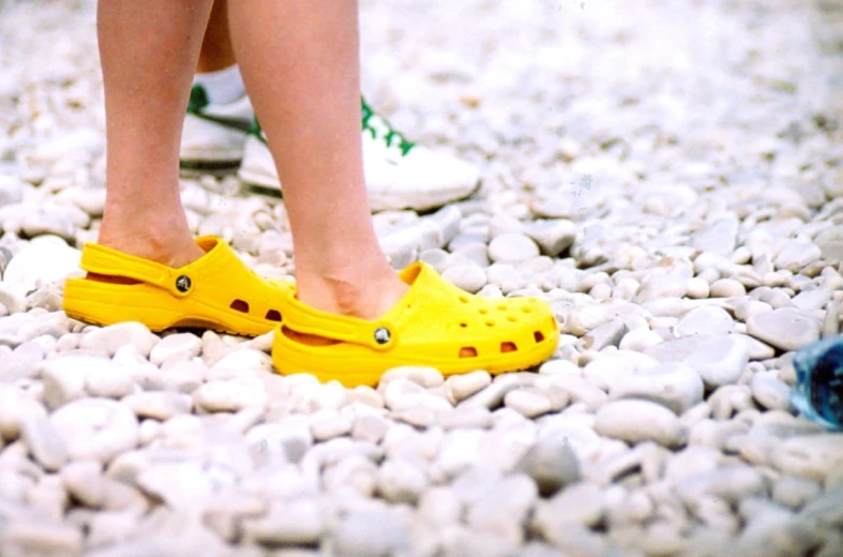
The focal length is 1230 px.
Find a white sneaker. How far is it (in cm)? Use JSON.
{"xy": [381, 168], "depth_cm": 144.0}
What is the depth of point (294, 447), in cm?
86.8
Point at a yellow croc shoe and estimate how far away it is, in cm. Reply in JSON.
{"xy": [418, 333], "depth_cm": 97.5}
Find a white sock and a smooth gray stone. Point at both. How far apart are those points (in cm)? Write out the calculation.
White sock: at (222, 85), depth ≈ 153.8 cm
Smooth gray stone: at (706, 357), depth ≈ 98.5 cm
Difference across the image ≈ 56.4 cm
Depth difference = 153.8 - 98.5 = 55.3 cm
Distance = √(difference across the image² + depth difference²) = √(56.4² + 55.3²) = 79.0 cm
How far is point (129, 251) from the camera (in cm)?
102.4
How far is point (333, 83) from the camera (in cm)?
92.2
